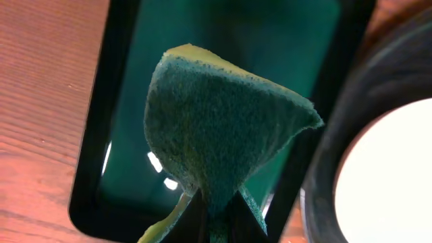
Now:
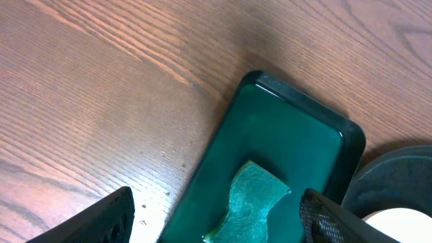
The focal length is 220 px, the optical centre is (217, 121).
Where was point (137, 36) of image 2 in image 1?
out of view
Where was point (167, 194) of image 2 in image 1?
hidden
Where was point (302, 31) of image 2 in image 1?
out of view
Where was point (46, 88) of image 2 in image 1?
out of view
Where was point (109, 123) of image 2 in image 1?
out of view
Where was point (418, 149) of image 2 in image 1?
out of view
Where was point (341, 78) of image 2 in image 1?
out of view
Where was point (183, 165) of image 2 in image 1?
hidden
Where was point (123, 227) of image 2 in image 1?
on the gripper
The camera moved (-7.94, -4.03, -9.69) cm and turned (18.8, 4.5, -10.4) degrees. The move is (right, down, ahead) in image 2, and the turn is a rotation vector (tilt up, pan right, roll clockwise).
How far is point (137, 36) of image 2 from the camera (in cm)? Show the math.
In image 1: out of view, so can't triangulate
Depth by eye: about 30.2 cm
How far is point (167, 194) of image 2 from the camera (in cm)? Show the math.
In image 1: hidden, so can't triangulate
Depth by eye: about 28.6 cm
